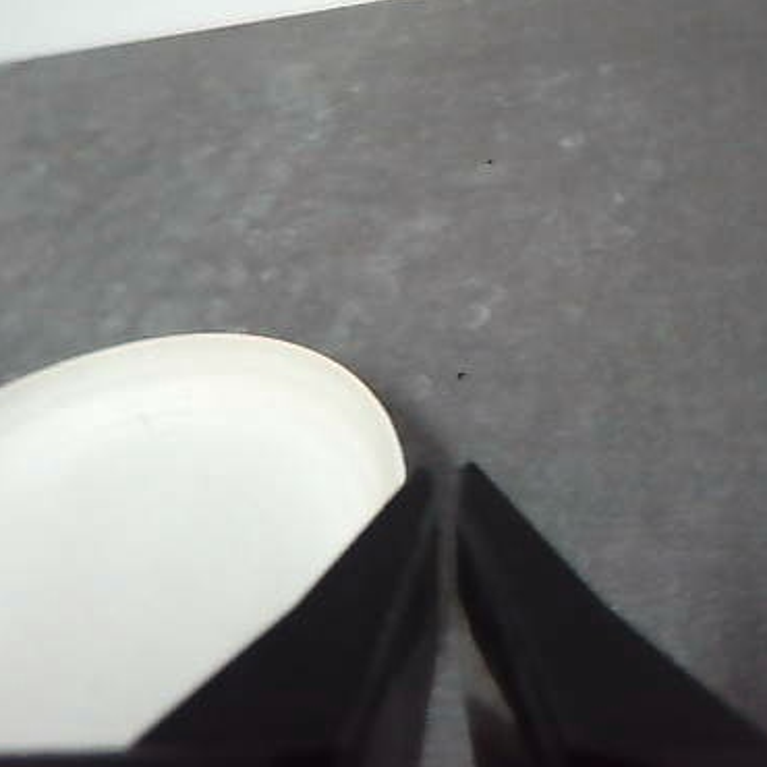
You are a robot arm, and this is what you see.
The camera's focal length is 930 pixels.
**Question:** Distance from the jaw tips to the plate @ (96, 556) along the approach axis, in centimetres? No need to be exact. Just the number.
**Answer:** 14

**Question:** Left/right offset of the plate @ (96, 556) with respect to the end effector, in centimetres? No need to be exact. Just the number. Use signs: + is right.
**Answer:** -11

